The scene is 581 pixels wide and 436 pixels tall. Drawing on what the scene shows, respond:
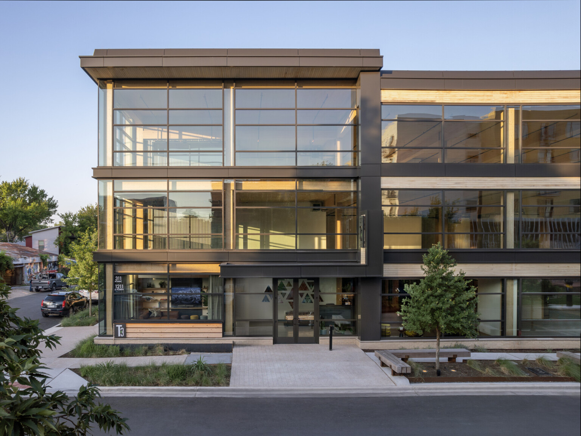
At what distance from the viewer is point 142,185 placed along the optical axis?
15797mm

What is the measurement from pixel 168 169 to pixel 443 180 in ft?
39.4

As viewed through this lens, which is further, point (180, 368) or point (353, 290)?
point (353, 290)

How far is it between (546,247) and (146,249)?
17.3 metres

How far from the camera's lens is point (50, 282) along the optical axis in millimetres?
34969

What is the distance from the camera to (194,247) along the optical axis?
15789 mm

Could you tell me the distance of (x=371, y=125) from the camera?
15.6m

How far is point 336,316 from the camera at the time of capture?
1617 cm

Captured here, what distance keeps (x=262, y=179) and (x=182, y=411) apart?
9550 mm

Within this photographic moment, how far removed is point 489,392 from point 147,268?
13595mm

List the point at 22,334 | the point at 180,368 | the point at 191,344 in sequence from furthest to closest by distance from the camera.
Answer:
the point at 191,344, the point at 180,368, the point at 22,334

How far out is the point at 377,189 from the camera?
15547 mm

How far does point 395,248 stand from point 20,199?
65.2 m

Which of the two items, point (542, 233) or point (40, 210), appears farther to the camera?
point (40, 210)

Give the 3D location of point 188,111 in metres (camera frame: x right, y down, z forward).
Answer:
(-4.56, -4.78, 15.98)

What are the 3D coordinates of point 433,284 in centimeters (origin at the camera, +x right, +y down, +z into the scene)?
(493, 229, 1234)

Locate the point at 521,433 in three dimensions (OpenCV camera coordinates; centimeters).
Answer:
(471, 439, 729)

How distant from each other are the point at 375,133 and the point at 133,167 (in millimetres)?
10659

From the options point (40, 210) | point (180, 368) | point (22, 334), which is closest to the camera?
point (22, 334)

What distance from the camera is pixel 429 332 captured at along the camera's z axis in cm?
1571

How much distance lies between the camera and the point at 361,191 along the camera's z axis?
15617 millimetres

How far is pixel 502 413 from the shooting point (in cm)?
905

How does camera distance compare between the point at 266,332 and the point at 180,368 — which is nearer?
the point at 180,368
